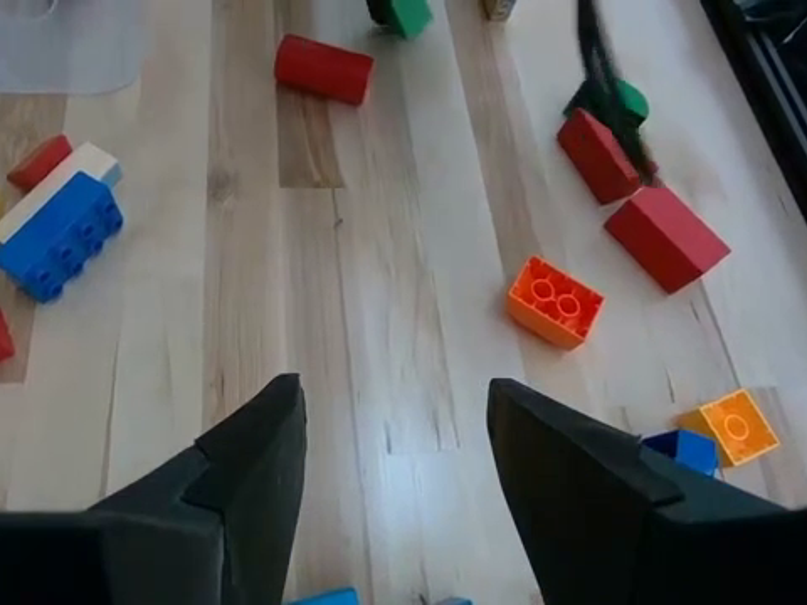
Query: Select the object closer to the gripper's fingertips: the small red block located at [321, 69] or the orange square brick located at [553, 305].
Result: The orange square brick.
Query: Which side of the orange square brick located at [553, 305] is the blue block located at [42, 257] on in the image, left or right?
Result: Left.
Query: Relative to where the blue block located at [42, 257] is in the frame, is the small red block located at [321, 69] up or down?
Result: Up.
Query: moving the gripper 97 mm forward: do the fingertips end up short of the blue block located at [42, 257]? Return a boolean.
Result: True
